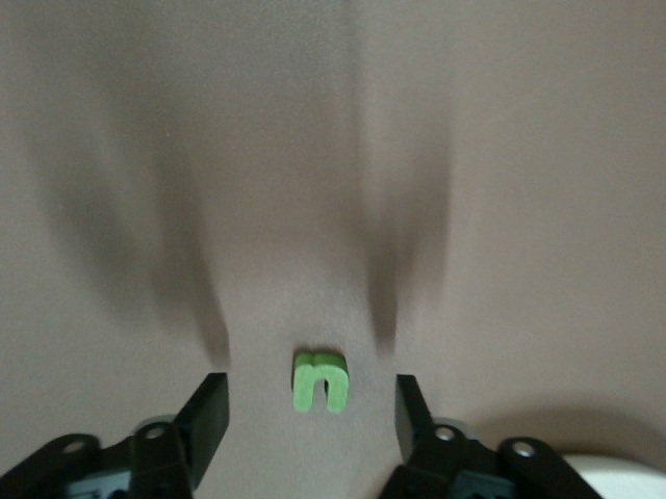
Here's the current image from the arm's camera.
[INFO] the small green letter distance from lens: 16.7 centimetres
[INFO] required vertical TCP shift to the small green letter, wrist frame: up by 1.5 centimetres
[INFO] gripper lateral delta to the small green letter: right by 0.5 centimetres
